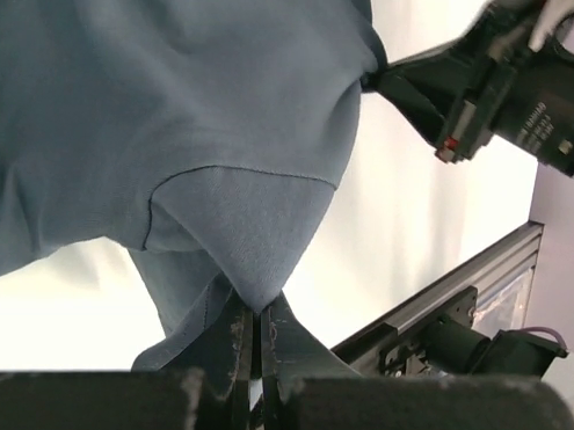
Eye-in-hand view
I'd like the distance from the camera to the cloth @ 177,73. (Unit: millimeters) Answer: ~213 mm.
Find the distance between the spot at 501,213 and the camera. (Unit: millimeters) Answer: ~641 mm.
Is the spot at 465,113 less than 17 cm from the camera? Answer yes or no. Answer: No.
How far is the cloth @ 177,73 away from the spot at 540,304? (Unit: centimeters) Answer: ~78.9 cm.
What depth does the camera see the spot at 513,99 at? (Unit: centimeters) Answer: ~27.0 cm.
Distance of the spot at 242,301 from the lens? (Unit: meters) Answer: ~0.119 m.
